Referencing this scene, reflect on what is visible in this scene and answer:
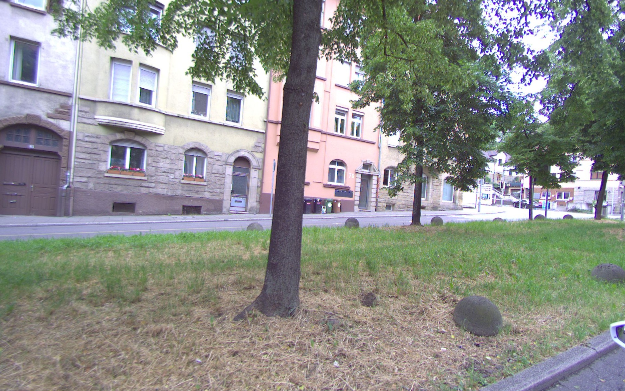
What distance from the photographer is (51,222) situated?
12046 millimetres

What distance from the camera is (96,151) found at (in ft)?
48.3

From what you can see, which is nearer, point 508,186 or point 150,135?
point 150,135

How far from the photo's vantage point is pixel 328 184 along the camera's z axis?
21.3 meters

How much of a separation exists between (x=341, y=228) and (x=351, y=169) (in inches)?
518

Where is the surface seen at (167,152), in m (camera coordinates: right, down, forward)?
(-7.47, -2.24, 16.28)

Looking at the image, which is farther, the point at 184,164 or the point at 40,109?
the point at 184,164

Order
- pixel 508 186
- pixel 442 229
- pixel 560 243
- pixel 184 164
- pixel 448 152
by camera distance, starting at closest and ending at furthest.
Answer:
pixel 560 243 → pixel 442 229 → pixel 448 152 → pixel 184 164 → pixel 508 186

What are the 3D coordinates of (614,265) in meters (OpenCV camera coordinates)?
(5.01, 1.08, 5.35)

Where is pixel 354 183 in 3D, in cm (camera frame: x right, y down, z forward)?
(275, -94, 2241)

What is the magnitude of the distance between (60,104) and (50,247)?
11.9 m

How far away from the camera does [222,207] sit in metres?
17.8

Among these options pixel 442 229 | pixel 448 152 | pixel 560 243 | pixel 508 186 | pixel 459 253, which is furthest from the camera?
pixel 508 186

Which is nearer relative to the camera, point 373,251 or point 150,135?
point 373,251

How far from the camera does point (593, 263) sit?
5.50 meters

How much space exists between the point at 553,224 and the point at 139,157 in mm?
18597

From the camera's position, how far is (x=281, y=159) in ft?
10.7

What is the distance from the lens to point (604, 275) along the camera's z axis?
533cm

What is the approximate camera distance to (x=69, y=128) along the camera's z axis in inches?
563

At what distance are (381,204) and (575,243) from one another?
15767mm

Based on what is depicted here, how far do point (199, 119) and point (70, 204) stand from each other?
22.8 ft

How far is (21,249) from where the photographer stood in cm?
524

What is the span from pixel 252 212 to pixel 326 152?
21.5 feet
